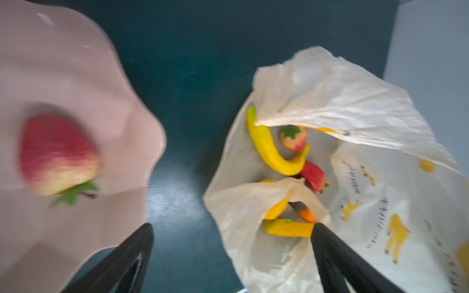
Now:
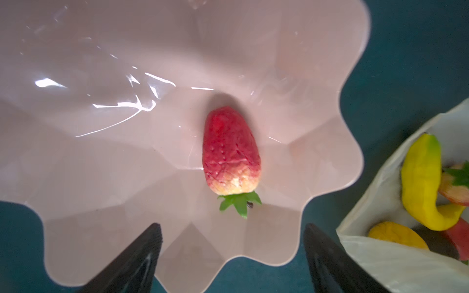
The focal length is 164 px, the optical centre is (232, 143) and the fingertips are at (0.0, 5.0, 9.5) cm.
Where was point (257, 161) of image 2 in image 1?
[78, 152]
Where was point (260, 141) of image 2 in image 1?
[99, 138]
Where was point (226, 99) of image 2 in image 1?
[47, 107]
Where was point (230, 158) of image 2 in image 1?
[39, 155]
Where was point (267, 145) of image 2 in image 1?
[106, 140]
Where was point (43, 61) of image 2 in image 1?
out of view
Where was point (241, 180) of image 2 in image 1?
[58, 172]
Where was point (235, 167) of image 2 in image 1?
[46, 162]
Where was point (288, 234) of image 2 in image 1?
[136, 210]
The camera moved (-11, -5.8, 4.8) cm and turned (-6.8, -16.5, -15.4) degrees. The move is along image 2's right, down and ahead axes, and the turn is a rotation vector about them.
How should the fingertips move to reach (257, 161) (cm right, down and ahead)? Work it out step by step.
Same point in image 1: (78, 152)
Lens distortion: small
Corrected for the turn = (78, 152) rotated by (6.8, 16.5, 15.4) degrees = (153, 104)
Shift in x = 153 - 257 = -104 px
Pixels from centre = 153 - 232 = -79 px
Depth = (focal length * move right - pixels from centre * move ahead) / shift = (164 * (-11) - (-79) * 4.8) / (-104) = (-1804 - (-379.2)) / (-104) = -1424.8 / (-104) = 13.7 cm
Right of the camera = (x - centre x) * depth / focal length = (257 - 232) * 13.7 / 164 = 2.1 cm
Down from the camera = (y - centre y) * depth / focal length = (161 - 143) * 13.7 / 164 = 1.5 cm
From the fingertips = (right, down, depth) - fingertips = (2.1, 1.5, 13.7) - (0.0, 5.0, 9.5) = (2.1, -3.5, 4.2) cm
Between the fingers? no
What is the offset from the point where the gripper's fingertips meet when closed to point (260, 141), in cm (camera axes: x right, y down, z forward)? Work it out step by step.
Same point in image 1: (99, 138)
Lens distortion: small
Corrected for the turn = (99, 138) rotated by (6.8, 16.5, 15.4) degrees = (169, 96)
Shift in x = 169 - 260 = -91 px
Pixels from centre = 169 - 232 = -63 px
Depth = (focal length * move right - pixels from centre * move ahead) / shift = (164 * (-11) - (-63) * 4.8) / (-91) = (-1804 - (-302.4)) / (-91) = -1501.6 / (-91) = 16.5 cm
Right of the camera = (x - centre x) * depth / focal length = (260 - 232) * 16.5 / 164 = 2.8 cm
Down from the camera = (y - centre y) * depth / focal length = (141 - 143) * 16.5 / 164 = -0.2 cm
From the fingertips = (right, down, depth) - fingertips = (2.8, -0.2, 16.5) - (0.0, 5.0, 9.5) = (2.8, -5.2, 7.0) cm
Between the fingers? no
